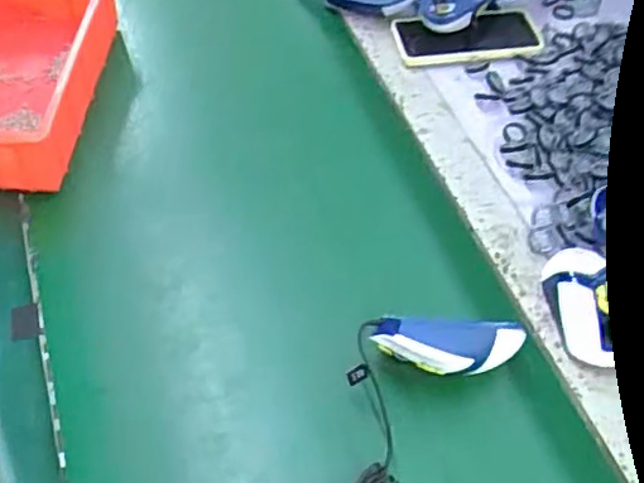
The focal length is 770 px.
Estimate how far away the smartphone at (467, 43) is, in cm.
86.5
